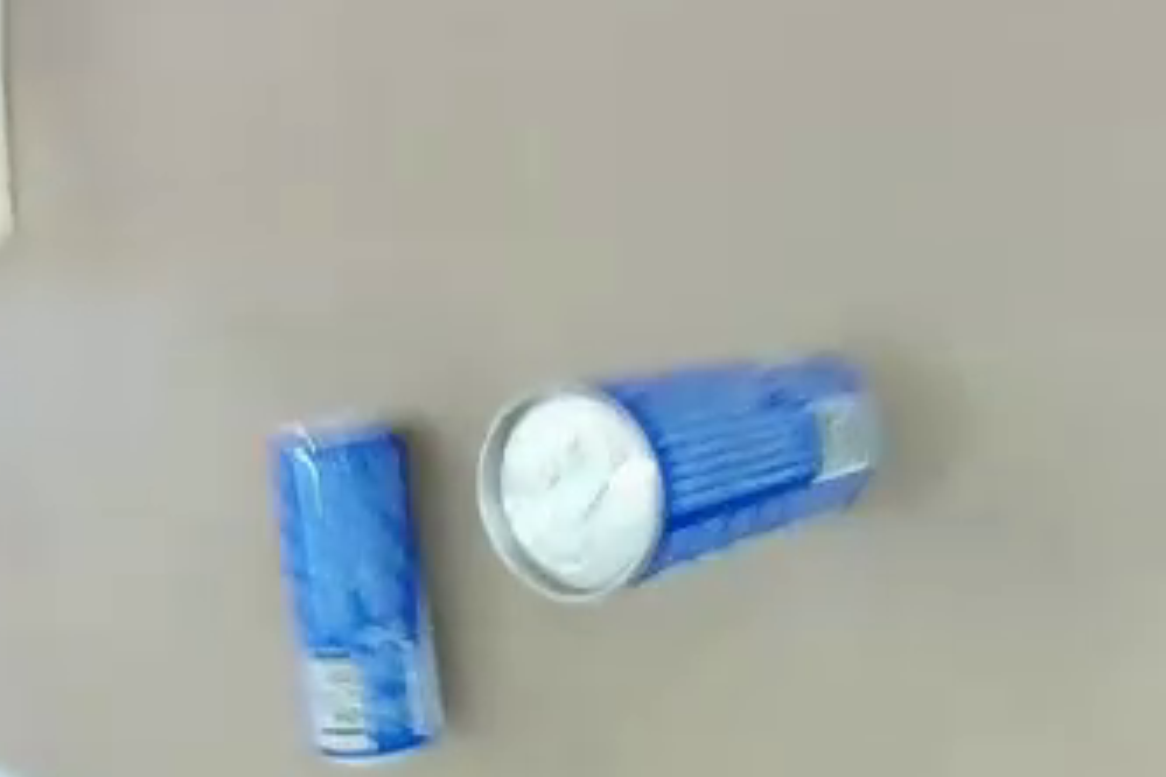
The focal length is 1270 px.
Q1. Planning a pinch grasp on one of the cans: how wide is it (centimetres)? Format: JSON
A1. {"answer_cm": 5.4}

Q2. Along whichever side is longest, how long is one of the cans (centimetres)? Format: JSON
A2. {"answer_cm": 12.8}

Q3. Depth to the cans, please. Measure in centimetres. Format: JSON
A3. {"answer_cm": 48.3}

